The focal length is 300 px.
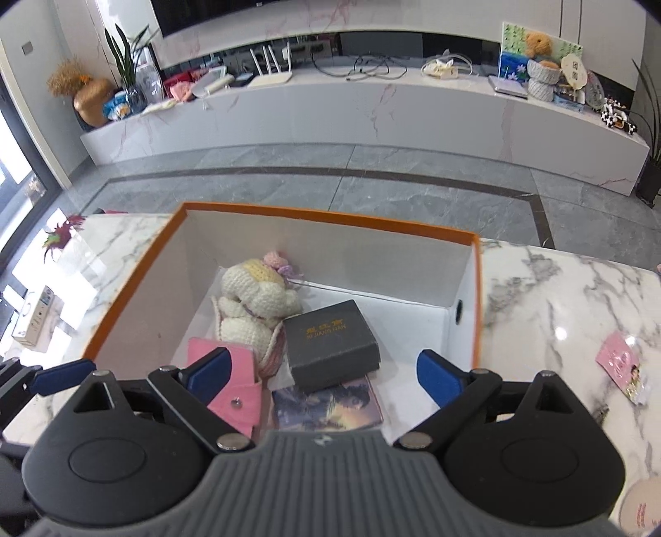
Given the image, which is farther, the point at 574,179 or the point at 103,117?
the point at 103,117

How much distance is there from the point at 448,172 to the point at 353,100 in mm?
487

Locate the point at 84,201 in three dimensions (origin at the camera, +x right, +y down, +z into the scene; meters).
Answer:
(-1.597, -0.510, 1.571)

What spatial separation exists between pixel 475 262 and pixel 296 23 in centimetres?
146.3

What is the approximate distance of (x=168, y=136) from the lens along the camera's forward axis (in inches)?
59.06

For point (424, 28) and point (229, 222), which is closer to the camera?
point (229, 222)

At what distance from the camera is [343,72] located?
1.137 m

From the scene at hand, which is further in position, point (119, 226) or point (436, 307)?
point (119, 226)

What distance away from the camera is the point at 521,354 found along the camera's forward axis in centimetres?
26.9

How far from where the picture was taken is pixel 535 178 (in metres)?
1.035

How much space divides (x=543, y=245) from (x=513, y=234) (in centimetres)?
11.5

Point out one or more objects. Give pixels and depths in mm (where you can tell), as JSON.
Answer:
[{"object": "pink snap-button wallet", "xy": [234, 389]}, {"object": "dark grey square gift box", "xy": [330, 343], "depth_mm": 252}, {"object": "printed card", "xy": [330, 402], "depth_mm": 250}, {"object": "pink card", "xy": [619, 361]}, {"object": "cream crocheted doll", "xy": [258, 296], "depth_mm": 277}, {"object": "orange-rimmed white cardboard box", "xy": [330, 216], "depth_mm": 260}]

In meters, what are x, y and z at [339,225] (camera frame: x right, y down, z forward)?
(0.013, -0.045, 0.264)

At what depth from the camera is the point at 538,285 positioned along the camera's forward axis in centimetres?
31.3

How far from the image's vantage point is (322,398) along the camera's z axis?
9.98 inches

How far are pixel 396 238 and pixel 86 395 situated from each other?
239 millimetres

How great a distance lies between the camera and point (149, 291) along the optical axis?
0.276 meters

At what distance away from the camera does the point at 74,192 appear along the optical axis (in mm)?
1736
